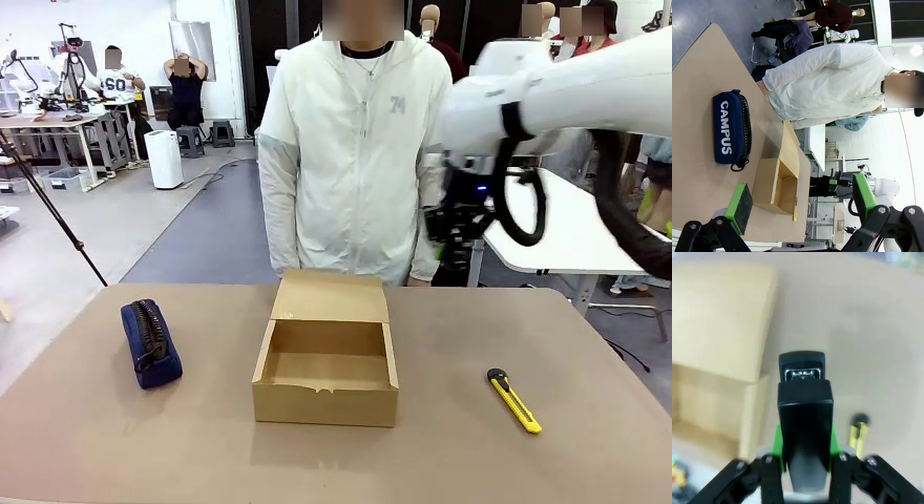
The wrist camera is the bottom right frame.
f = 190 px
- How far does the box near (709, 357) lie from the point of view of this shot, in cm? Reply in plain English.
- Roughly 30.4cm from the viewpoint.
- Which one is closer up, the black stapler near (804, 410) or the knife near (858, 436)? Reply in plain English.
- I'd say the black stapler.
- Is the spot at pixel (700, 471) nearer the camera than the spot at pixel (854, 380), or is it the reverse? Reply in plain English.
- The spot at pixel (854, 380) is nearer.
